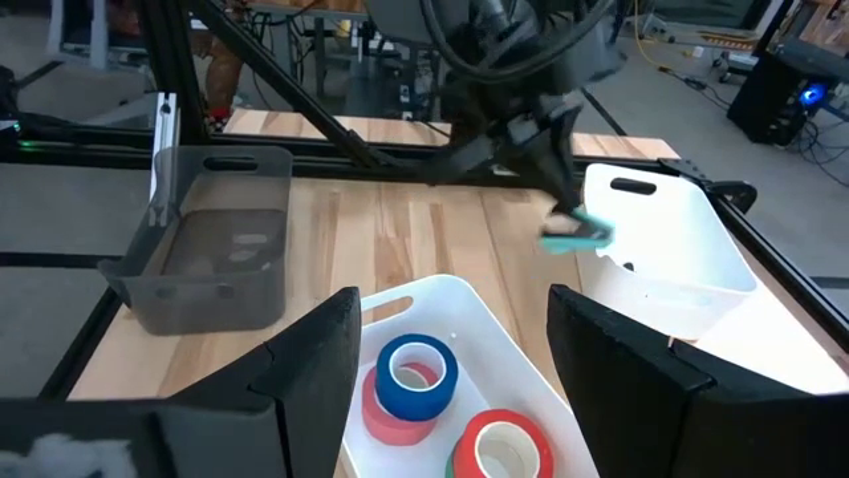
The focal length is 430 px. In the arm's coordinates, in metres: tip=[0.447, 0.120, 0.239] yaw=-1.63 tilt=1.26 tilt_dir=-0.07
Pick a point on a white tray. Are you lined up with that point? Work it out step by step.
White tray: pixel (467, 299)
Spot straight below the gripper: below the image
Error right in the image ≈ 0.034 m
Error up in the image ≈ 0.168 m
Image right, in the arm's axes = (cos(yaw), sin(yaw)) = (cos(-1.63), sin(-1.63)) = (-0.059, -0.998)
Image up, in the arm's axes = (-sin(yaw), cos(yaw)) = (0.998, -0.059)
Move = error right × image right + error up × image up = 0.034 × (-0.059, -0.998) + 0.168 × (0.998, -0.059) = (0.166, -0.044) m
Target = tip + move = (0.447, 0.120) + (0.166, -0.044) = (0.613, 0.076) m
Distance to move = √(0.166² + (-0.044)²) = 0.172 m
Lined up (within 0.02 m)? 0.172 ≥ 0.02, so no
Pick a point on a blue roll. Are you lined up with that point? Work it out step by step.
Blue roll: pixel (414, 369)
Spot straight below the gripper: below the image
Error right in the image ≈ -0.006 m
Error up in the image ≈ 0.121 m
Image right, in the arm's axes = (cos(yaw), sin(yaw)) = (cos(-1.63), sin(-1.63)) = (-0.059, -0.998)
Image up, in the arm's axes = (-sin(yaw), cos(yaw)) = (0.998, -0.059)
Move = error right × image right + error up × image up = -0.006 × (-0.059, -0.998) + 0.121 × (0.998, -0.059) = (0.121, -0.001) m
Target = tip + move = (0.447, 0.120) + (0.121, -0.001) = (0.568, 0.119) m
Distance to move = √(0.121² + (-0.001)²) = 0.121 m
Lined up (within 0.02 m)? 0.121 ≥ 0.02, so no
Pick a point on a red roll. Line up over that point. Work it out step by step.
Red roll: pixel (506, 446)
Spot straight below the gripper: below the image
Error right in the image ≈ 0.055 m
Error up in the image ≈ 0.062 m
Image right, in the arm's axes = (cos(yaw), sin(yaw)) = (cos(-1.63), sin(-1.63)) = (-0.059, -0.998)
Image up, in the arm's axes = (-sin(yaw), cos(yaw)) = (0.998, -0.059)
Move = error right × image right + error up × image up = 0.055 × (-0.059, -0.998) + 0.062 × (0.998, -0.059) = (0.059, -0.059) m
Target = tip + move = (0.447, 0.120) + (0.059, -0.059) = (0.506, 0.061) m
Distance to move = √(0.059² + (-0.059)²) = 0.083 m
Already lined up (within 0.02 m)? 0.083 ≥ 0.02, so no
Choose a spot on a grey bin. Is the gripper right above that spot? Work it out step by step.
Grey bin: pixel (218, 252)
Spot straight below the gripper: below the image
Error right in the image ≈ -0.218 m
Error up in the image ≈ 0.275 m
Image right, in the arm's axes = (cos(yaw), sin(yaw)) = (cos(-1.63), sin(-1.63)) = (-0.059, -0.998)
Image up, in the arm's axes = (-sin(yaw), cos(yaw)) = (0.998, -0.059)
Move = error right × image right + error up × image up = -0.218 × (-0.059, -0.998) + 0.275 × (0.998, -0.059) = (0.287, 0.201) m
Target = tip + move = (0.447, 0.120) + (0.287, 0.201) = (0.734, 0.321) m
Distance to move = √(0.287² + 0.201²) = 0.350 m
Lined up (within 0.02 m)? 0.350 ≥ 0.02, so no
